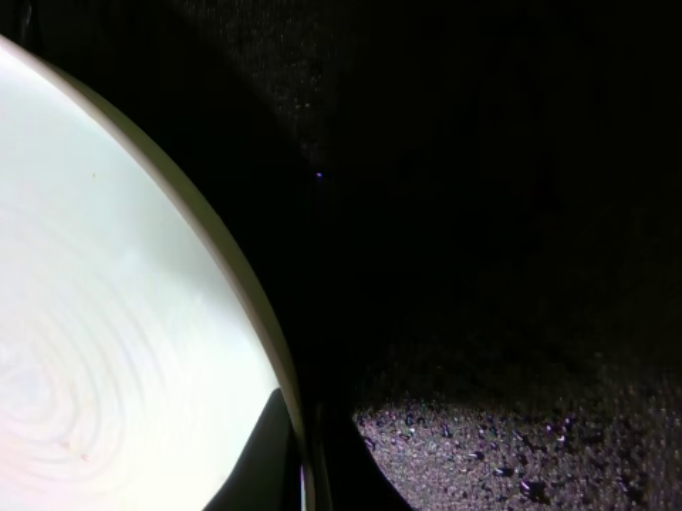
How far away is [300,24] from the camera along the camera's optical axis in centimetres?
7.7

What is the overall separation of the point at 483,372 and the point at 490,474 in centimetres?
2.5

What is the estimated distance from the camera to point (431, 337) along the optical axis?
3.67 inches

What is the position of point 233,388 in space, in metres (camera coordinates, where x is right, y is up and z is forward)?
(-0.024, -0.029, 0.099)

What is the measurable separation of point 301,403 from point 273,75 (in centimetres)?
6.7

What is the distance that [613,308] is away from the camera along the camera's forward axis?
8.4 centimetres

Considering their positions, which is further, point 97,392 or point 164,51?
point 97,392

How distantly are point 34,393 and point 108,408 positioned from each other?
2.4cm

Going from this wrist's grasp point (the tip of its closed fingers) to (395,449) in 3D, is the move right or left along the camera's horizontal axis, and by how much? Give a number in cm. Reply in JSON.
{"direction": "right", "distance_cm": 2.2}

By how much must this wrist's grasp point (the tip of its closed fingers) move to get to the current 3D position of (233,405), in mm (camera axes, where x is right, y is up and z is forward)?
(-14, 1, 6)

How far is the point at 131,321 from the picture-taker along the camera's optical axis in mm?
99

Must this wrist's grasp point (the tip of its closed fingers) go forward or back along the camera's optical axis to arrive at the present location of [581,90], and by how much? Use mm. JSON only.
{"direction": "back", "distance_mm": 22}

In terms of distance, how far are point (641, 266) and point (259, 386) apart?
0.241 feet

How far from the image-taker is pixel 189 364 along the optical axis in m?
0.099

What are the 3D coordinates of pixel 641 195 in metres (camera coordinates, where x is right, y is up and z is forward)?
(0.046, 0.009, 0.076)

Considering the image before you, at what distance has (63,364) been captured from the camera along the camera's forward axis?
108mm

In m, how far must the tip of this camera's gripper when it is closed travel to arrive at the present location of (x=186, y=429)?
0.029

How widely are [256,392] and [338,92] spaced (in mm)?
63

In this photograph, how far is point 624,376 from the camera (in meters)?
0.087

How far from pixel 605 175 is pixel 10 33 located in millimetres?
114

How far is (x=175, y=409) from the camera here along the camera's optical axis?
0.341 feet

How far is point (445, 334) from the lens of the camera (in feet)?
0.303

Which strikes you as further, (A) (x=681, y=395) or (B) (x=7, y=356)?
(B) (x=7, y=356)

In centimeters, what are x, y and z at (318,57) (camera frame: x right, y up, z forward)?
(-0.4, 3.4, 7.8)

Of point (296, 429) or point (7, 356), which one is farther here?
point (7, 356)
